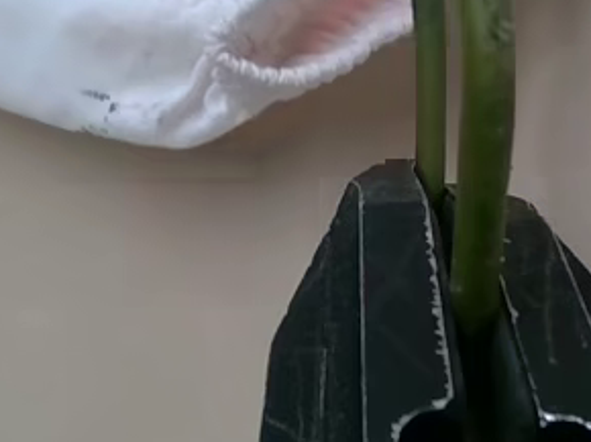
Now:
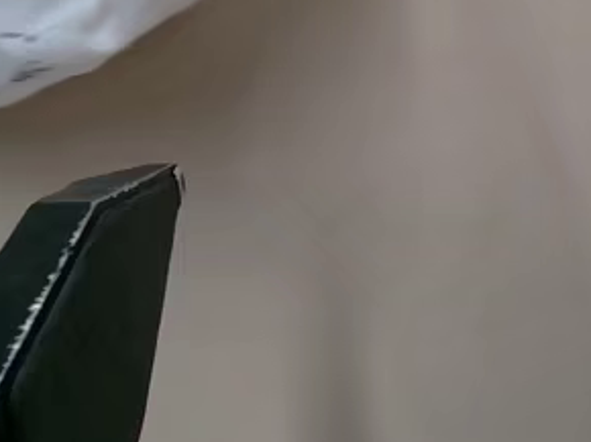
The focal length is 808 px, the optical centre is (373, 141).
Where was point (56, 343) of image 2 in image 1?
on the gripper
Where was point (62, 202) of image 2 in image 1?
on the gripper
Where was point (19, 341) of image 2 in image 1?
on the gripper
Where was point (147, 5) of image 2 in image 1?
moved
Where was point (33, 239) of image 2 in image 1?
on the gripper
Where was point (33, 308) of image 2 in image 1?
on the gripper
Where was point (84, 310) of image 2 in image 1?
on the gripper
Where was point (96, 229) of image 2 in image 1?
on the gripper
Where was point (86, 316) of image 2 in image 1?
on the gripper
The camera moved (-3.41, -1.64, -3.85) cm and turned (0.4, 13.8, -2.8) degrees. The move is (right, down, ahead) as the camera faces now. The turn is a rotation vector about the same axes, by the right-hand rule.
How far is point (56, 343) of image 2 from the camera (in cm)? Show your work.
Match in image 1: it moves with the camera, so can't triangulate
Depth: about 6.1 cm
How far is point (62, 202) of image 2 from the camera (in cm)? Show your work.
Match in image 1: it moves with the camera, so can't triangulate
Depth: about 7.5 cm
